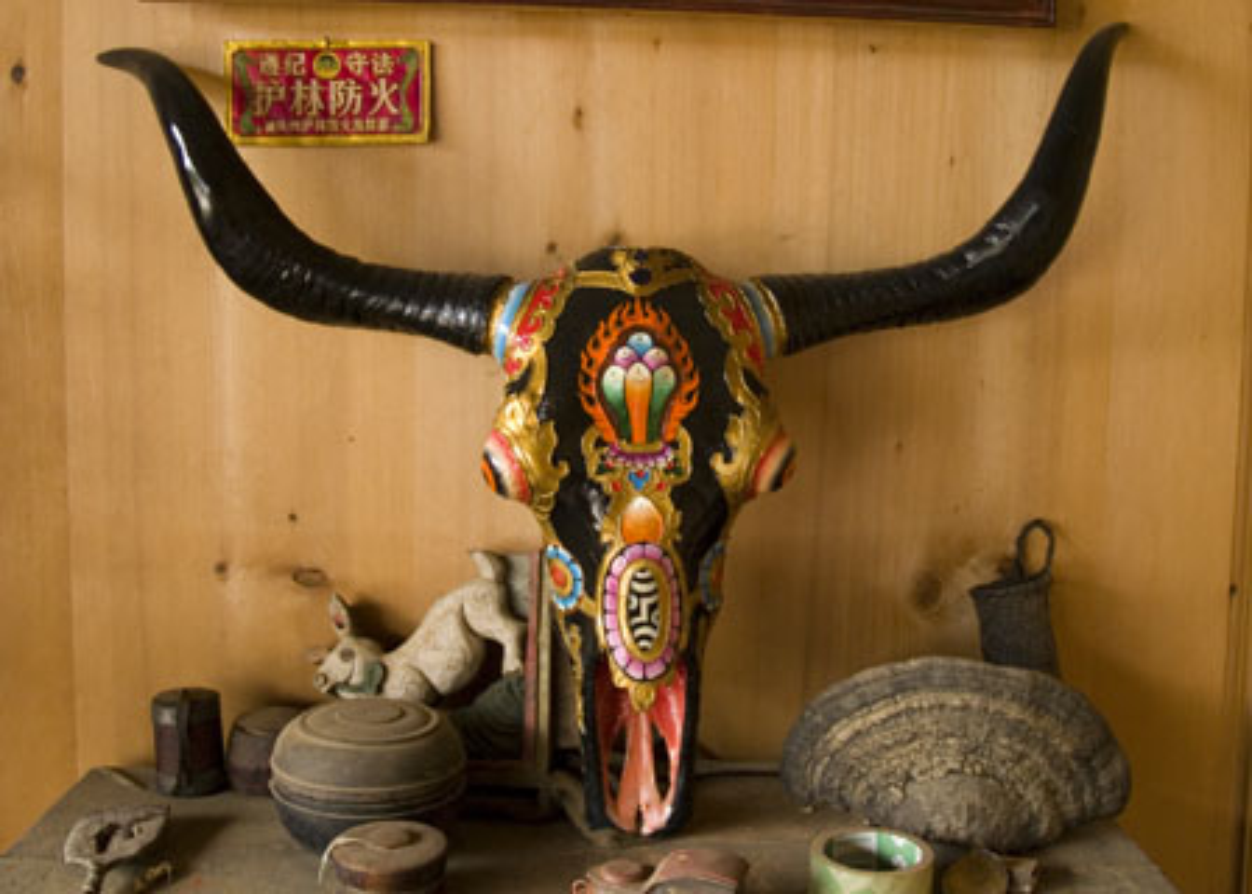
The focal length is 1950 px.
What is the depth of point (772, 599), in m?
1.88
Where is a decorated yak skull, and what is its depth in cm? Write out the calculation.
Pixel: (630, 403)
Edges: (219, 261), (1015, 294)
Span in the image = √((1015 − 219)² + (294 − 261)²) = 797 px
True span ≈ 66.9 cm
Distance = focal length × true span / span in the image = 1950 × 66.9 / 797 = 163.7 cm
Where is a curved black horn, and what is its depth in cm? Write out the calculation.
Pixel: (289, 247)
Edges: (99, 57), (476, 353)
Span in the image = √((476 − 99)² + (353 − 57)²) = 479 px
True span ≈ 40.9 cm
Distance = focal length × true span / span in the image = 1950 × 40.9 / 479 = 166.5 cm
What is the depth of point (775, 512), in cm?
186.7
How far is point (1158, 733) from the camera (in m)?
1.94
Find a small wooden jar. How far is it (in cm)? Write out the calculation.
Pixel: (255, 747)
Edges: (238, 792), (272, 708)
Span in the image = √((272 − 238)² + (792 − 708)²) = 91 px
True span ≈ 8.1 cm
Distance = focal length × true span / span in the image = 1950 × 8.1 / 91 = 173.6 cm
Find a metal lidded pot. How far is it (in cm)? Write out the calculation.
Pixel: (364, 766)
Edges: (269, 783), (462, 752)
Span in the image = √((462 − 269)² + (783 − 752)²) = 195 px
True span ≈ 16.0 cm
Distance = focal length × true span / span in the image = 1950 × 16.0 / 195 = 160.0 cm
